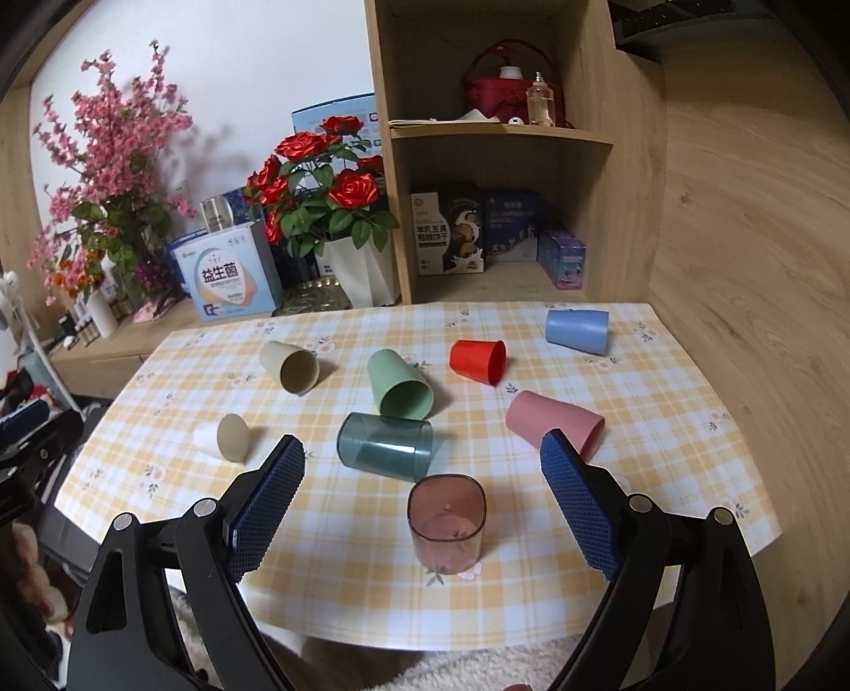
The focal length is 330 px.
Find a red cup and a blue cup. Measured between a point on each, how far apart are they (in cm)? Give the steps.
Red cup: at (478, 362), depth ≈ 44.0 cm
Blue cup: at (578, 331), depth ≈ 48.0 cm
Offset across the image ≈ 17.8 cm
Depth offset = 48.0 - 44.0 = 4.0 cm
Straight-line distance = √(offset across the image² + depth offset²) = √(17.8² + 4.0²) = 18.2 cm
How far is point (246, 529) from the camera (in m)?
0.068
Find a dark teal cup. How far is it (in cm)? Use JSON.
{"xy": [385, 447], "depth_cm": 32.5}
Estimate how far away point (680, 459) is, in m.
0.309
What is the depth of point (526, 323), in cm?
58.9
